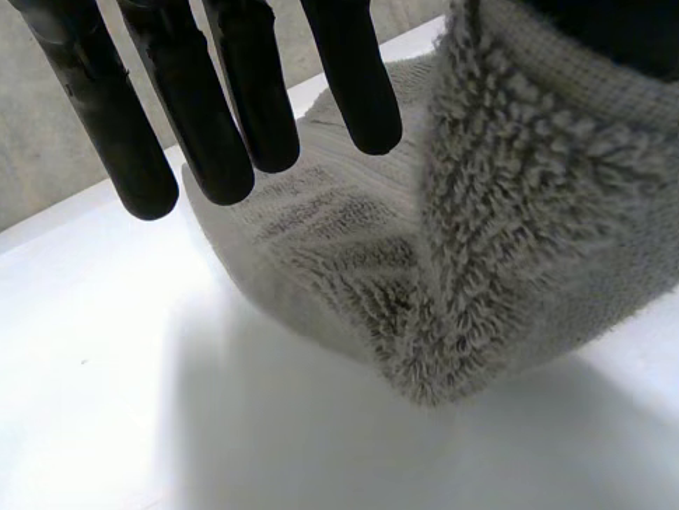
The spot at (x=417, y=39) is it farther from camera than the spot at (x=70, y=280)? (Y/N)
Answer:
Y.
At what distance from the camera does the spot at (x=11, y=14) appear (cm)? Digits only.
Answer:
54
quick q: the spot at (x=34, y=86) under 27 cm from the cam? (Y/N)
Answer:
N.
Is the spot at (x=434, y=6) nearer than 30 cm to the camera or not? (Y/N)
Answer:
N.
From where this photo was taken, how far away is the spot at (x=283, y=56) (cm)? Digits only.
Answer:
62
